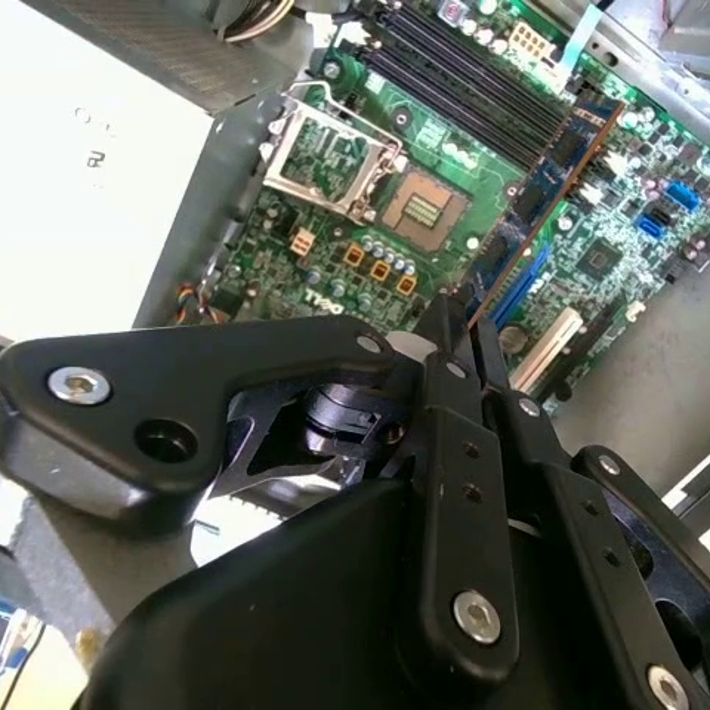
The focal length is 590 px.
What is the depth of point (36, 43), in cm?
17.4
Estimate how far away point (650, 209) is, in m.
0.349
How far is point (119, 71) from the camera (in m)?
0.178
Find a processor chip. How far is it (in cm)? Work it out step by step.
Location: (425, 207)
Edge pixels: (395, 193), (451, 228)
Span in the image = √((451 - 395)² + (228 - 193)²) = 66 px
Actual span ≈ 3.9 cm
Depth = focal length × actual span / span in the image = 590 × 3.9 / 66 = 34.9 cm
